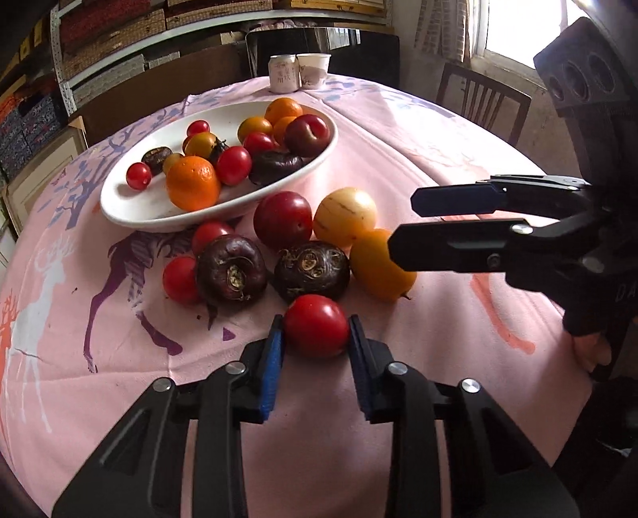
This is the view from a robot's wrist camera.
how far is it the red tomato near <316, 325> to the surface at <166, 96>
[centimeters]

Around 126.7 cm.

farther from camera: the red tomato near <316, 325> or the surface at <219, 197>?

My answer is the surface at <219, 197>.

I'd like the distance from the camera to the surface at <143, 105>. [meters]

Estimated at 0.751 m.

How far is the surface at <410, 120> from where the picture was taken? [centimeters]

30.8 cm.

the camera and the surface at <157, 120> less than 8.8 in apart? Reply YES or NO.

NO

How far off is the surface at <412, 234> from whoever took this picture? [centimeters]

Depth: 8.2 cm.

